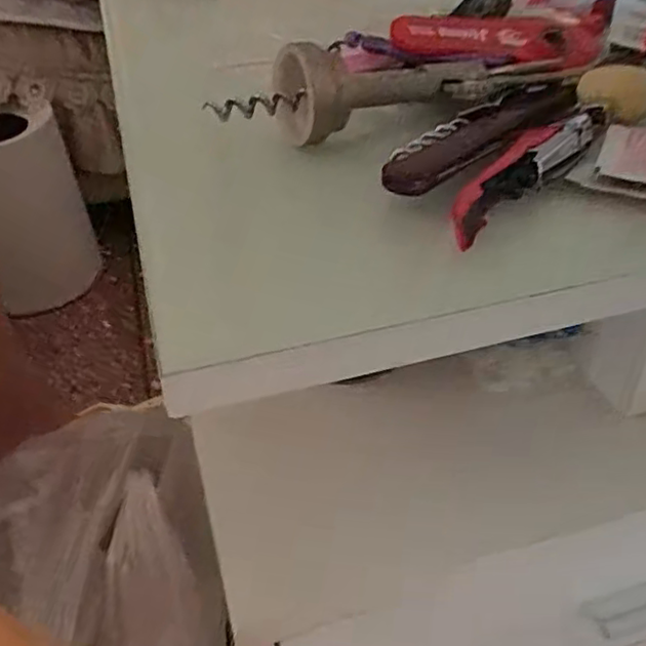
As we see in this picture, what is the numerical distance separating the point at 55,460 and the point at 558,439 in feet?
0.869

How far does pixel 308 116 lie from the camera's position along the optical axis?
27.0cm

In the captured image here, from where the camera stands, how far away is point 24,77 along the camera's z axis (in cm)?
88.8

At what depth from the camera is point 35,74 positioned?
0.888m

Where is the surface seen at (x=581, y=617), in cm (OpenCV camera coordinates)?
(13.7, 15.6, 35.5)

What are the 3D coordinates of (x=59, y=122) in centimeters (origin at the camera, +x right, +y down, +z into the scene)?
(-37.1, -28.3, 94.8)

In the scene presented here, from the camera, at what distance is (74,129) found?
957 mm

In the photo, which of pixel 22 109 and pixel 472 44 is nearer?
pixel 472 44

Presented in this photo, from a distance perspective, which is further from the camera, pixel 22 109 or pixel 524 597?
pixel 22 109

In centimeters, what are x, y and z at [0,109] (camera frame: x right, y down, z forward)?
(-43.9, -29.1, 91.6)

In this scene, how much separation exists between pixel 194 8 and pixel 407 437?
1.217 ft

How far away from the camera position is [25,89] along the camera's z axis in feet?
2.943

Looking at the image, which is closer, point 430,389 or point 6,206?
point 430,389

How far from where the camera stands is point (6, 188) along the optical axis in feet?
3.434

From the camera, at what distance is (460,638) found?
1.205 ft

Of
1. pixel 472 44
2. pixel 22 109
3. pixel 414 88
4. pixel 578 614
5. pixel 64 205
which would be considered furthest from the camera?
pixel 64 205

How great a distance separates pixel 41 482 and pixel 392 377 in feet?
0.628

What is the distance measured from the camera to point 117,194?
1.021 m

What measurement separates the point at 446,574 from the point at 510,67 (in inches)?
10.24

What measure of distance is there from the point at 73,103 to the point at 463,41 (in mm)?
747

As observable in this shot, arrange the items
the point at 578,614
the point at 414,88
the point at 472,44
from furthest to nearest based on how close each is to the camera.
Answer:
the point at 578,614 > the point at 472,44 > the point at 414,88

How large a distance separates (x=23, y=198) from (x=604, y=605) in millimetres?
1005

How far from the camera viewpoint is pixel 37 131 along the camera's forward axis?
95.9 cm
